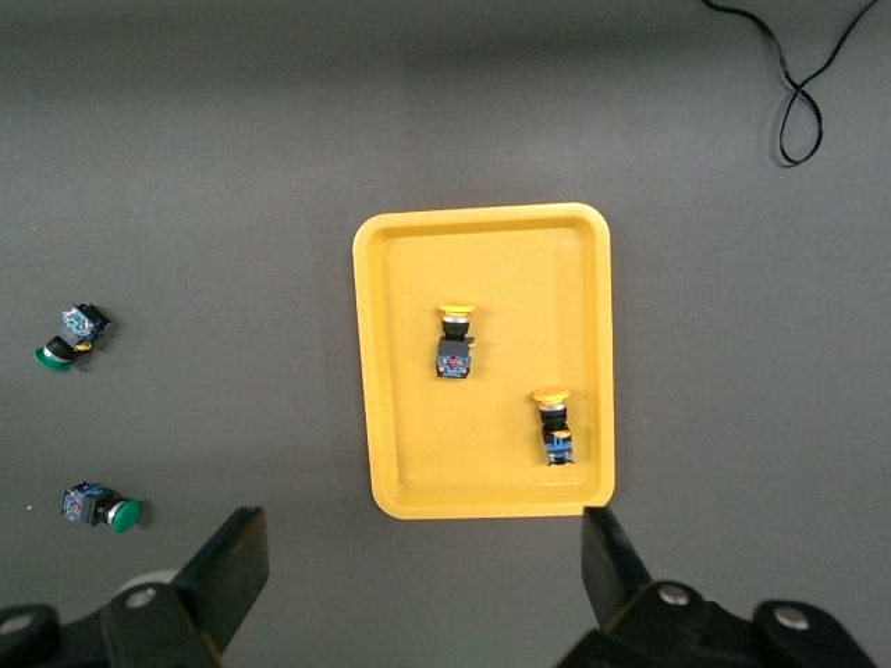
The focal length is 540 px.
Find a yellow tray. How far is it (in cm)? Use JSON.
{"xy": [455, 451], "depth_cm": 61.8}
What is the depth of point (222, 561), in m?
0.123
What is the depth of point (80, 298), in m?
0.631
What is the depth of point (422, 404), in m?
0.614
